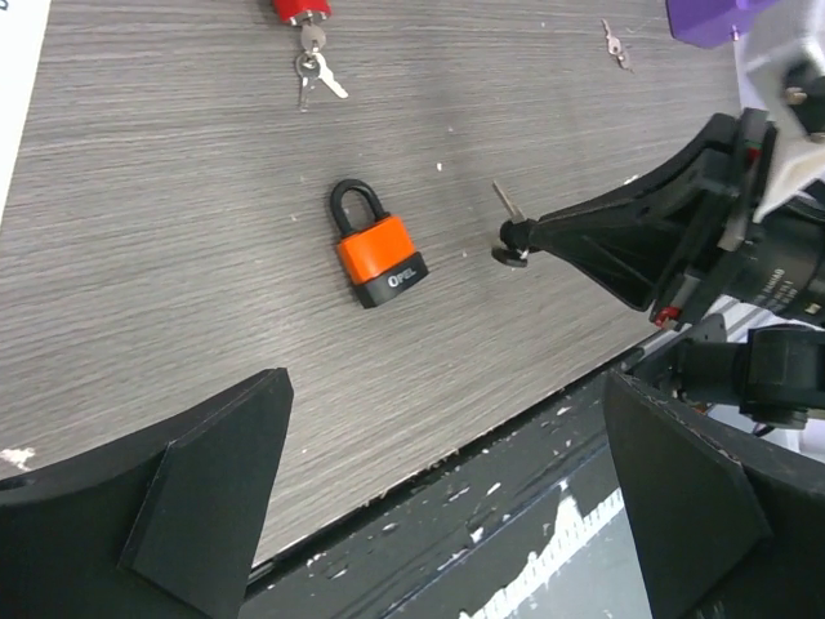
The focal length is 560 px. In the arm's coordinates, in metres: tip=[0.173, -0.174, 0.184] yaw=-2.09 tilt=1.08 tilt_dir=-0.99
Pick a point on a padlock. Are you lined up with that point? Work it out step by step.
Padlock: pixel (377, 252)
Going straight down, the gripper lands at: (221, 354)
Gap right in the picture: about 0.080 m
Gap up in the picture: about 0.057 m
Picture right, in the arm's axes = (cos(yaw), sin(yaw)) = (cos(-2.09), sin(-2.09)) = (-0.496, -0.868)
Picture up, in the arm's axes = (-sin(yaw), cos(yaw)) = (0.868, -0.496)
Move = gap right * picture right + gap up * picture up = 0.080 * (-0.496, -0.868) + 0.057 * (0.868, -0.496) = (0.010, -0.098) m
Target = tip + move = (0.173, -0.174) + (0.010, -0.098) = (0.183, -0.272) m
Distance to move = sqrt(0.010^2 + (-0.098)^2) = 0.099 m
Lined up (within 0.02 m)? 0.099 >= 0.02, so no
